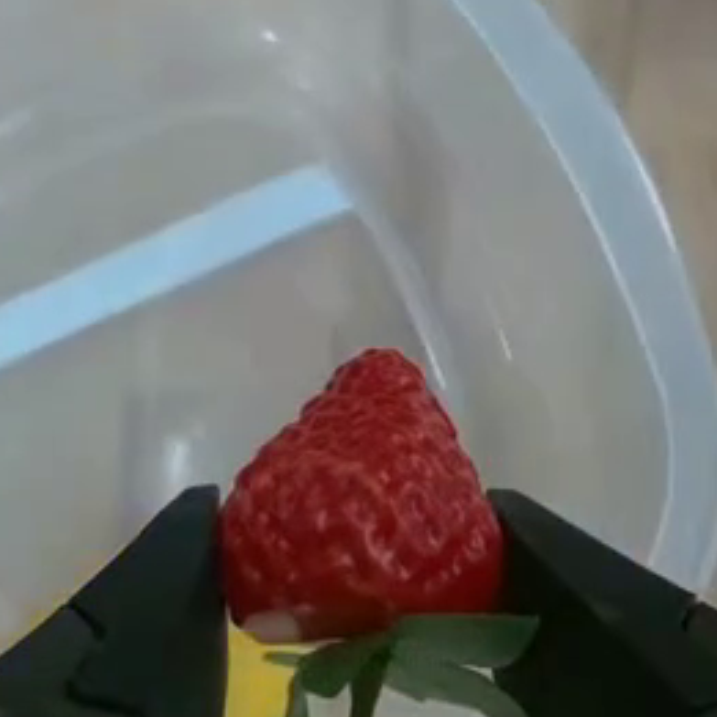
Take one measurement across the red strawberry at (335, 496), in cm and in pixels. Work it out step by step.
Actual size ≈ 2.6 cm
Endpoints: (223, 517), (472, 472)
Size in pixels = sqrt((472 - 223)^2 + (517 - 472)^2) = 253 px
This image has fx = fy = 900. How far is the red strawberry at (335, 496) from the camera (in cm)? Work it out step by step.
Depth = focal length * actual size / size in pixels = 900 * 2.6 / 253 = 9.2 cm
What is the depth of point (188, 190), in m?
0.188
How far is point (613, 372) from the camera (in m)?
0.181
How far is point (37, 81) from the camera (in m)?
0.193
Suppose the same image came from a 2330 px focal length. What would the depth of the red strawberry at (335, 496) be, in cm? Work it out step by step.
Depth = focal length * actual size / size in pixels = 2330 * 2.6 / 253 = 23.9 cm
